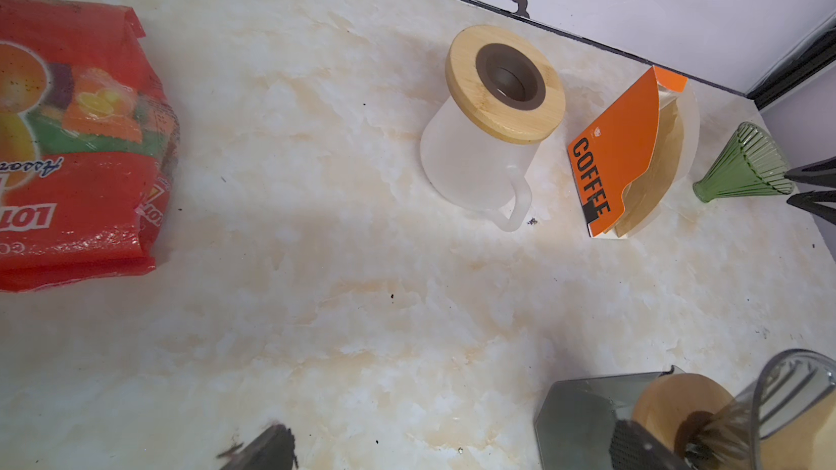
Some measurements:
How far must I push the gripper forward so the fingertips line up with the grey carafe at (x=574, y=437)? No need to be exact. 94 mm
Relative to my gripper, is the grey carafe at (x=574, y=437) on the left or the right? right
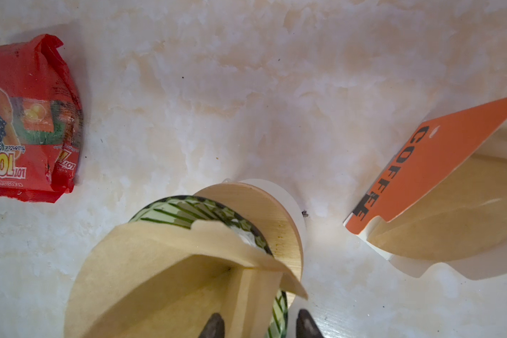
How far must I push the gripper forward so the fingertips line up with the green dripper at (x=181, y=210)? No need to be exact. 35 mm
Relative to my gripper, is the green dripper at (x=181, y=210) on the left or the right? left
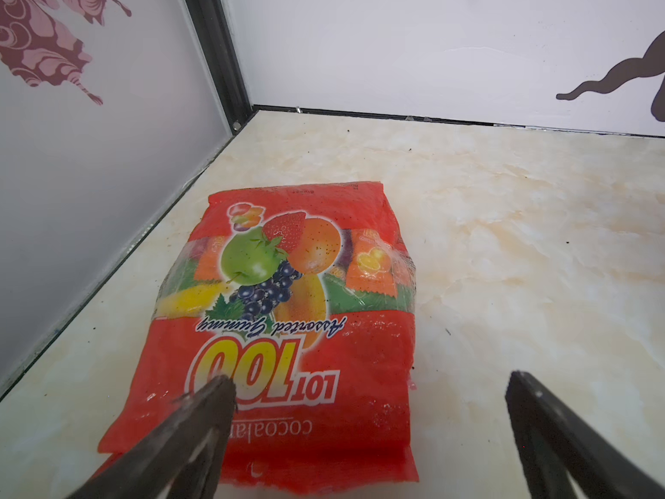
How far must I push the gripper forward so the fingertips line up with the red gummy bag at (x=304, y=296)? No need to be exact. 67 mm
Relative to my gripper, is the red gummy bag on the left or the right? left
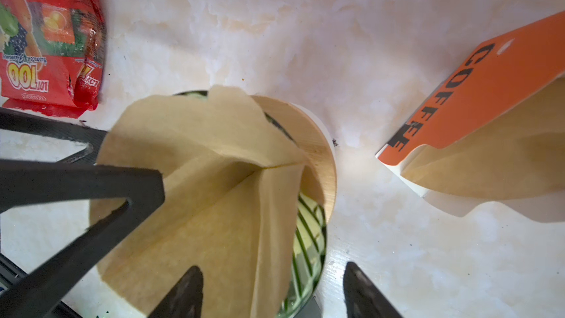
How far must I push the gripper forward so the fingertips line up with the orange COFFEE filter pack at (x=496, y=90)? No need to be exact. 49 mm
Relative to my gripper, is the orange COFFEE filter pack at (x=496, y=90) on the left or the right? right
